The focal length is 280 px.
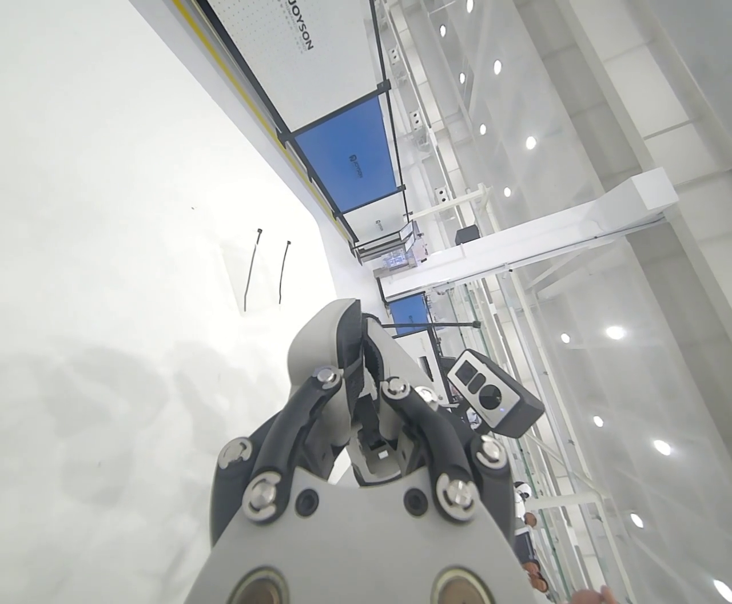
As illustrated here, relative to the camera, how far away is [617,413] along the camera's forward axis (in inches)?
132.08

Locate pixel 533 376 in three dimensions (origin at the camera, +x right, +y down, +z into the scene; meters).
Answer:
(2.980, 0.987, 4.437)

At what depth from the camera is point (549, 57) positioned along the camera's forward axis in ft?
9.972

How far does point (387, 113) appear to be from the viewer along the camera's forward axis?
2307mm

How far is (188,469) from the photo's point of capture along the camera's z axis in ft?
0.616

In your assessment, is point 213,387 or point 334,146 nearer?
point 213,387

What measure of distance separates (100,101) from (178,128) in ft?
0.292

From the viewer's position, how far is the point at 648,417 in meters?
2.904

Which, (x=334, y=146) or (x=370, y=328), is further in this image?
(x=334, y=146)

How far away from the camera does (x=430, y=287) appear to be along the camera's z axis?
4.161 m

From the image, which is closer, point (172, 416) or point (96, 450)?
point (96, 450)

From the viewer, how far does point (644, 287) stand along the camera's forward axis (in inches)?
108.46

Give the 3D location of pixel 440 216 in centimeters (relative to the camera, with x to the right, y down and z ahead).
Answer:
(142.9, -185.3, 465.1)

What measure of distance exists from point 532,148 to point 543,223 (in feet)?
4.753

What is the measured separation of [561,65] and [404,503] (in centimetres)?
482.2

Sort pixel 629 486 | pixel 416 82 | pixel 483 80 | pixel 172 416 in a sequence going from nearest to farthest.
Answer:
pixel 172 416
pixel 629 486
pixel 483 80
pixel 416 82

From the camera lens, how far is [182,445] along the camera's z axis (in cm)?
18.8

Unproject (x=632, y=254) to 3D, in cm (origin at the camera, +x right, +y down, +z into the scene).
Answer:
(305.0, -72.7, 283.7)

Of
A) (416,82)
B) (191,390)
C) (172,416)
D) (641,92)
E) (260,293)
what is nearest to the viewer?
(172,416)

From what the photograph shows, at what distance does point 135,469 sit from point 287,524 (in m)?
0.165

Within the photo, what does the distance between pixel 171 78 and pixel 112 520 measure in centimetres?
41.9

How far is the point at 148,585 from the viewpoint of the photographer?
5.53 inches

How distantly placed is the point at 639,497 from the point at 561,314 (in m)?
2.583
